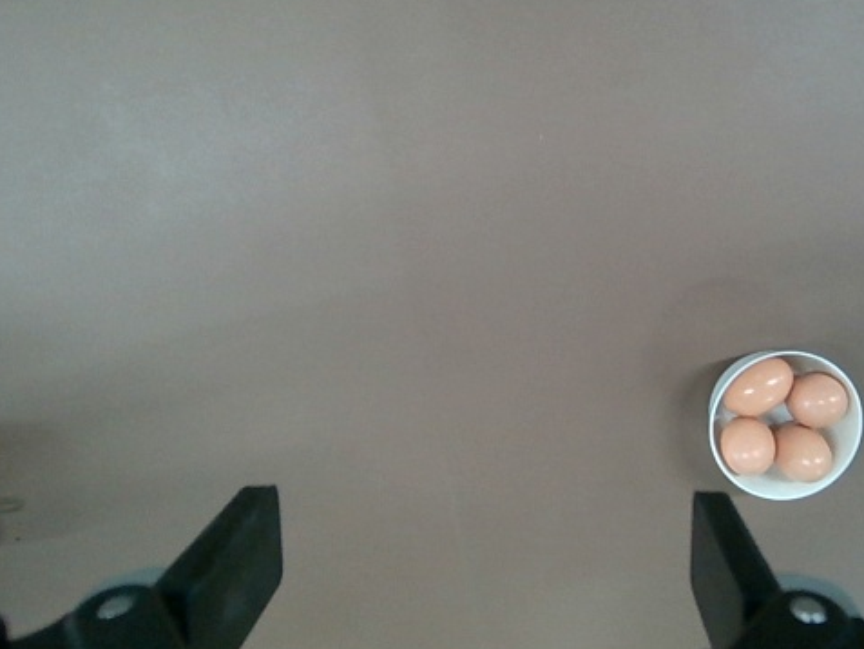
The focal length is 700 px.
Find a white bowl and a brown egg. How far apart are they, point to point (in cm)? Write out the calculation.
White bowl: pixel (770, 484), depth ≈ 54.5 cm
Brown egg: pixel (817, 401), depth ≈ 53.1 cm
Difference across the image ≈ 7.5 cm
Depth difference = 54.5 − 53.1 = 1.4 cm
Distance = √(difference across the image² + depth difference²) = √(7.5² + 1.4²) = 7.6 cm
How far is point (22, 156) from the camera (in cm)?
54.6
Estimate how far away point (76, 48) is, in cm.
53.6
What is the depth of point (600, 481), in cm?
58.8
